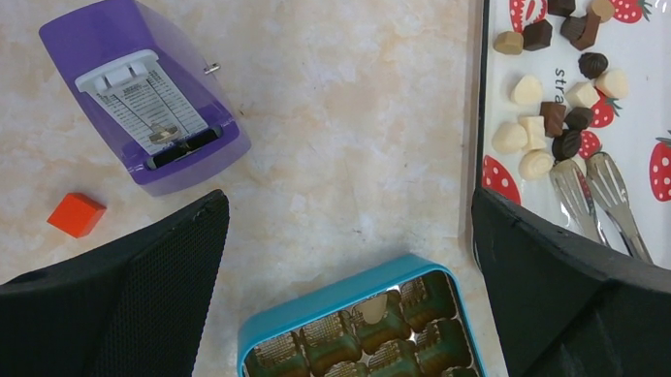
Suppose the picture is rotated 270 degrees clockwise. Is the small orange cube at x=76, y=212 then in the top or bottom half? Return JSON.
Answer:
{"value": "bottom"}
Between saying the small orange cube at x=76, y=212 is on the photo's right and saying it is on the photo's left, which is the mistake, the second or the first? Return JSON.
Answer:
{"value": "the first"}
